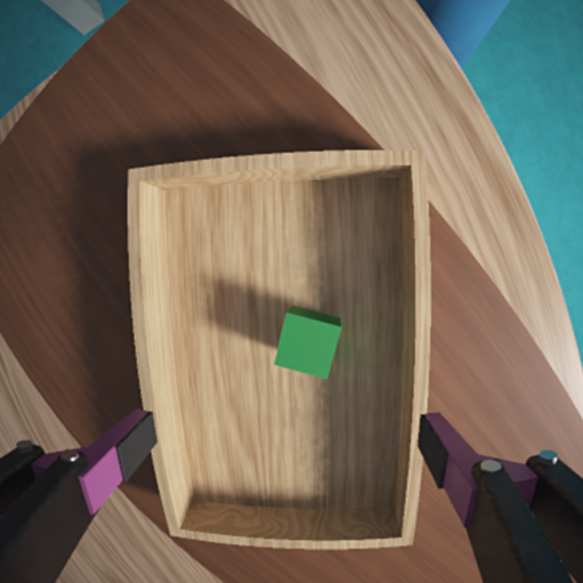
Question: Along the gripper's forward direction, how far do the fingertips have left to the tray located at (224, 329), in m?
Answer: 0.10 m

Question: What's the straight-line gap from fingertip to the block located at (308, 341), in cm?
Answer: 7 cm

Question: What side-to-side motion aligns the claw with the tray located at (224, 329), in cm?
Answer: left: 4 cm

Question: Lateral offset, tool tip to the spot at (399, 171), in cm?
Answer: right: 5 cm

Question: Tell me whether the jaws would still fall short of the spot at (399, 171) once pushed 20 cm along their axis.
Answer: no

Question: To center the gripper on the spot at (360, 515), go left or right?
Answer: right

